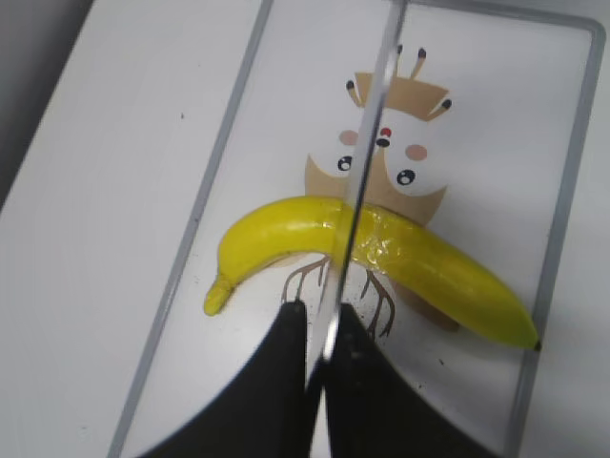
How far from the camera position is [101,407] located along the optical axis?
0.309 metres

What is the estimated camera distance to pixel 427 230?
0.868 ft

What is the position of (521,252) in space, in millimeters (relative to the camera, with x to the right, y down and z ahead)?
(126, 22, 277)

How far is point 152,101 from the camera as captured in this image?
0.342 metres

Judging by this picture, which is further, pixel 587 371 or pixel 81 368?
pixel 81 368

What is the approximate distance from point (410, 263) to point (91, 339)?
0.219 metres

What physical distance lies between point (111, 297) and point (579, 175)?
0.309 metres

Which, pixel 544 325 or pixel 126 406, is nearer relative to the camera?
pixel 544 325

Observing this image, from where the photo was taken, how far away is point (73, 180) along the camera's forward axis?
34.1 centimetres

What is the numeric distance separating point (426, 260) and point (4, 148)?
0.324 metres

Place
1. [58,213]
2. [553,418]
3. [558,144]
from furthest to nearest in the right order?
[58,213], [558,144], [553,418]

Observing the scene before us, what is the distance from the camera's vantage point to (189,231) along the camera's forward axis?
0.316 meters

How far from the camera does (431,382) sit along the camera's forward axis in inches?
10.75

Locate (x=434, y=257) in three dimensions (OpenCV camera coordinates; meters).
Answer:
(0.069, 0.023, 0.255)

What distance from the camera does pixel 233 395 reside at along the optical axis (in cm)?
7.8

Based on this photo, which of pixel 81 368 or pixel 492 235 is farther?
pixel 81 368

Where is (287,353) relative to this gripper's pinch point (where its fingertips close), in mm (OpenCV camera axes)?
(-6, -5, -27)

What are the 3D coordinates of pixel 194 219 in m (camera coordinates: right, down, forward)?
(-0.077, 0.003, 0.317)

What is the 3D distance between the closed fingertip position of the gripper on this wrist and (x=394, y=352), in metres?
0.173

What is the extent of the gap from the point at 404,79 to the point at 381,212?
99mm

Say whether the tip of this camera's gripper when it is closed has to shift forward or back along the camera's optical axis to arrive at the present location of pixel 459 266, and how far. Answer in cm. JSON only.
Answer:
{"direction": "forward", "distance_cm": 13.3}

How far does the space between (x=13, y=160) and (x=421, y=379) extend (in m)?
0.340

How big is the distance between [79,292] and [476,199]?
0.270 m

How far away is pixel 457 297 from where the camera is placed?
0.251 m

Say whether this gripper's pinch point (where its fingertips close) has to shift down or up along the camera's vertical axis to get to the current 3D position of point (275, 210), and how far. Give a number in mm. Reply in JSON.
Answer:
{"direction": "up", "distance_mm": 35}

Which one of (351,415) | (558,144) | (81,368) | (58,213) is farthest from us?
(58,213)

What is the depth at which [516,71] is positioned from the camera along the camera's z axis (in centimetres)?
29.8
